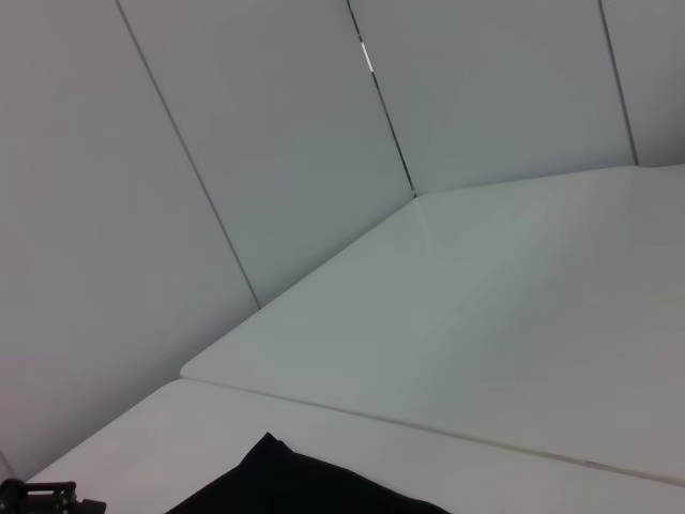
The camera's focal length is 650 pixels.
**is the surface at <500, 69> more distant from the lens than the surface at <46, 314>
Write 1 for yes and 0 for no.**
1

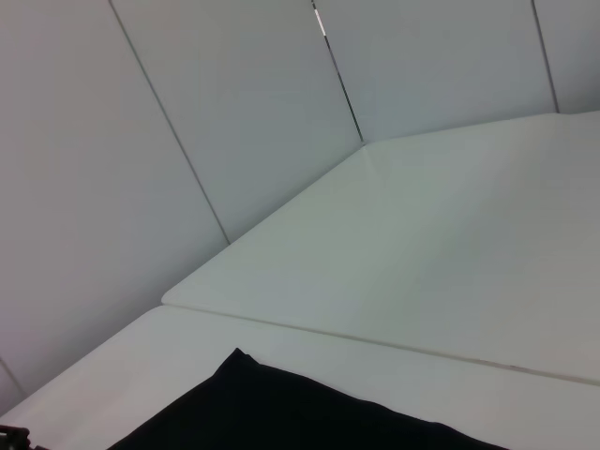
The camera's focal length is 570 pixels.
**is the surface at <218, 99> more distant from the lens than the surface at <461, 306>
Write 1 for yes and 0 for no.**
1

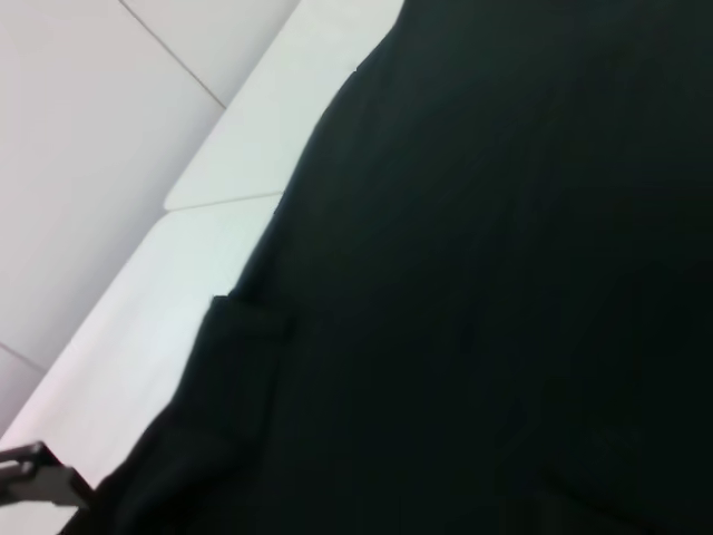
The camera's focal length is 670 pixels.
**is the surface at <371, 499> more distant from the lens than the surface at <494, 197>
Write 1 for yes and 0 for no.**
0

